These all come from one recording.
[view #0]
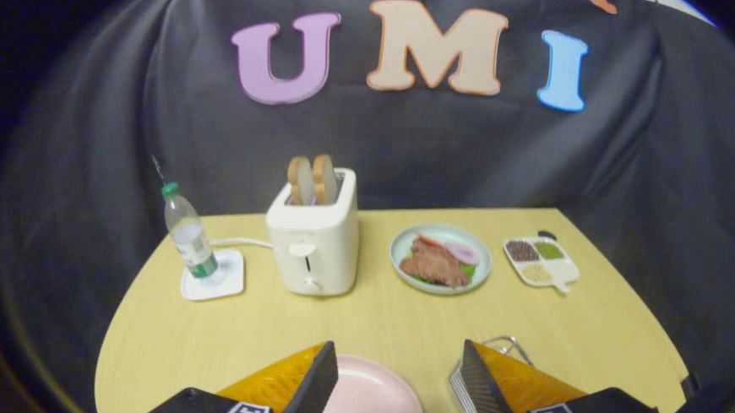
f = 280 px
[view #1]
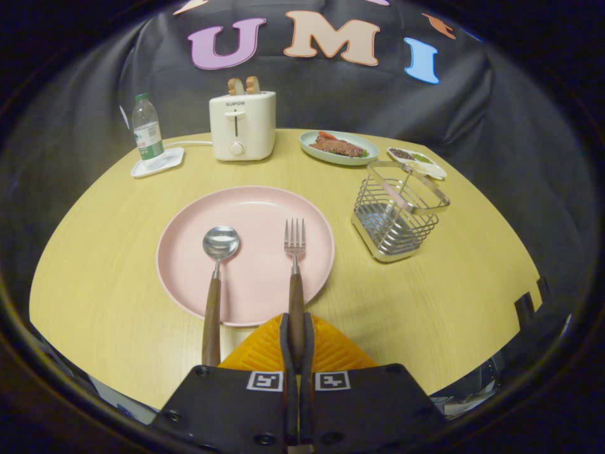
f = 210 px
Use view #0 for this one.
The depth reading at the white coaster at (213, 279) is 0.447 m.
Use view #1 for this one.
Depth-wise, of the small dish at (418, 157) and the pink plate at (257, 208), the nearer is the pink plate.
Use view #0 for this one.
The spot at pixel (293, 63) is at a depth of 0.638 m.
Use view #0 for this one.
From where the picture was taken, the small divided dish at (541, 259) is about 0.505 m away.
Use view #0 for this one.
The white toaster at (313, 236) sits 0.380 m from the camera.
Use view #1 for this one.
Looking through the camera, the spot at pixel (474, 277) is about 0.230 m away.
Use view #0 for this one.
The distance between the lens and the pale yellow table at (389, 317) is 0.406 m.
